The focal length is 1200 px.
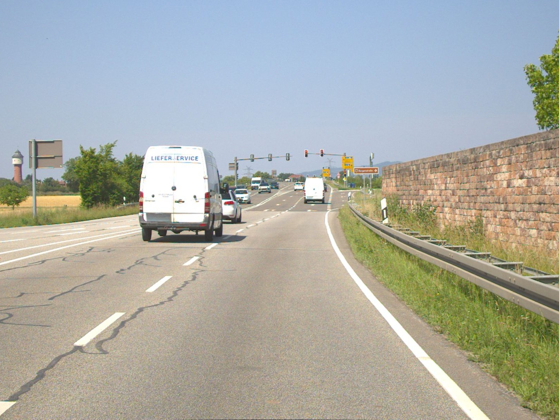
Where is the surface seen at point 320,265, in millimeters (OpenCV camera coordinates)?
(819, 1099, 23804)

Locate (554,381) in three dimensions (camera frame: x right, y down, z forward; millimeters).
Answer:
(2149, 1326, 9377)

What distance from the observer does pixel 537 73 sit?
23612mm

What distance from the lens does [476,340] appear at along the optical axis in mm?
11852

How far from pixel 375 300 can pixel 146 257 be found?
9.80m

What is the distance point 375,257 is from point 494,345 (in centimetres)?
1431

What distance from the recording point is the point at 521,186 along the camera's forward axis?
23.4 m

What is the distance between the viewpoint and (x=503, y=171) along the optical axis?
992 inches

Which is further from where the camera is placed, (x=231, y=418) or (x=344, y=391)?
(x=344, y=391)

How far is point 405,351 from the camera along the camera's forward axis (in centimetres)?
1146

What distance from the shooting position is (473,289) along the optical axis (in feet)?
49.9

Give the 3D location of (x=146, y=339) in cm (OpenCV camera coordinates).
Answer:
(-134, 130, 1213)

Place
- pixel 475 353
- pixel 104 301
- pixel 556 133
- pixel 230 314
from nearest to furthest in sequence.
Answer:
pixel 475 353 → pixel 230 314 → pixel 104 301 → pixel 556 133

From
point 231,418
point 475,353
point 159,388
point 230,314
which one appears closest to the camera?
point 231,418

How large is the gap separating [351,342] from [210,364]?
214 cm

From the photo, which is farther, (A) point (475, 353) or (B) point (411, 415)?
(A) point (475, 353)

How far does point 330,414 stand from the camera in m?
8.22

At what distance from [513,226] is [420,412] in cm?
1624

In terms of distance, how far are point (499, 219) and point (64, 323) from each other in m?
14.3

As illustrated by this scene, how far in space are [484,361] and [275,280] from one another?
9173 mm

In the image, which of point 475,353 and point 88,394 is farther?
point 475,353

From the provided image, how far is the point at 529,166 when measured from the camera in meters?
22.6

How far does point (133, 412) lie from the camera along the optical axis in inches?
321
